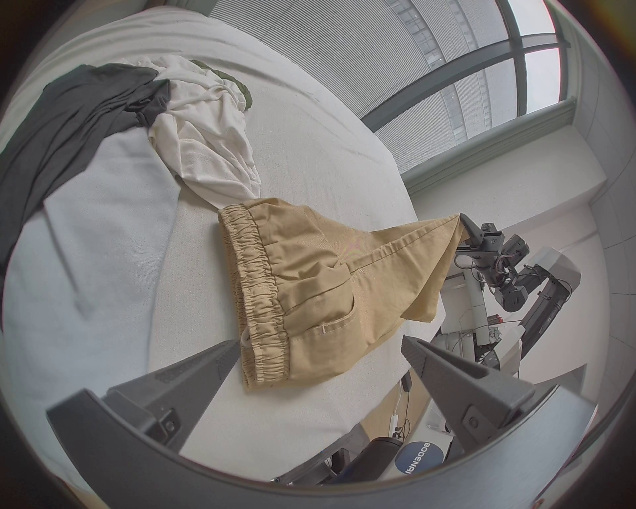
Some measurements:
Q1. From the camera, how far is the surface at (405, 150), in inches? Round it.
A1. 56 in

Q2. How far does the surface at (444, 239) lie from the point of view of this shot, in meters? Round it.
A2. 0.25 m

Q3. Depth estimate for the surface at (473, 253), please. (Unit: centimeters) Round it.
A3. 28 cm

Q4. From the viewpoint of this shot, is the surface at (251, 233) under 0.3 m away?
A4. Yes

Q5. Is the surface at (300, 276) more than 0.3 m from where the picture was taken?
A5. No

